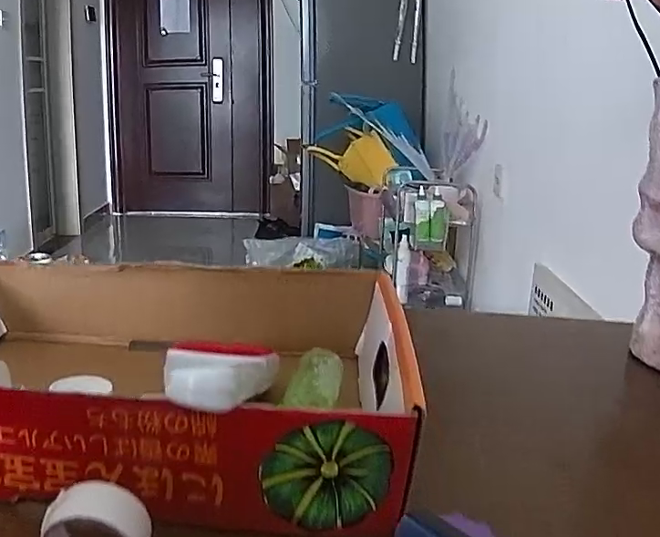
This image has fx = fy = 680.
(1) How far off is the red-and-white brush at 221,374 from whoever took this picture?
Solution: 240mm
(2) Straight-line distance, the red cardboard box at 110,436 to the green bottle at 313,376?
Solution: 152mm
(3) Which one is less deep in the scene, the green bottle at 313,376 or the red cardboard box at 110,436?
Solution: the red cardboard box
